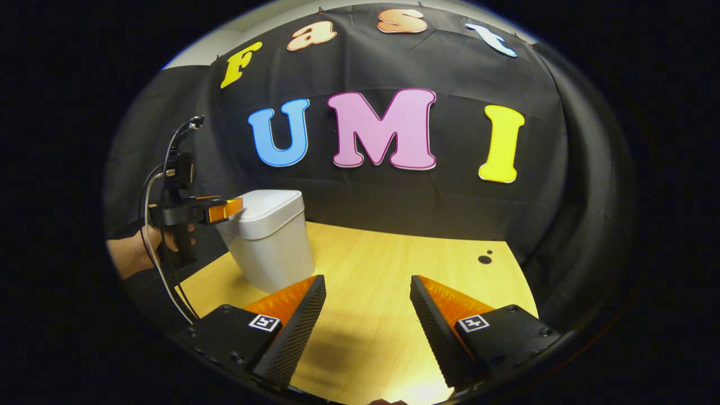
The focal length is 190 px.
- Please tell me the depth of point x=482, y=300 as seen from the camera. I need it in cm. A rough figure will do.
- Around 32cm
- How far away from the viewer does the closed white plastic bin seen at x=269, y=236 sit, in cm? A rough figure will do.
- Around 30cm
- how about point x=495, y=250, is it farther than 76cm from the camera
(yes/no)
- No
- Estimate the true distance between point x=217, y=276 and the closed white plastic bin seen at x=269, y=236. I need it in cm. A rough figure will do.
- Around 39cm
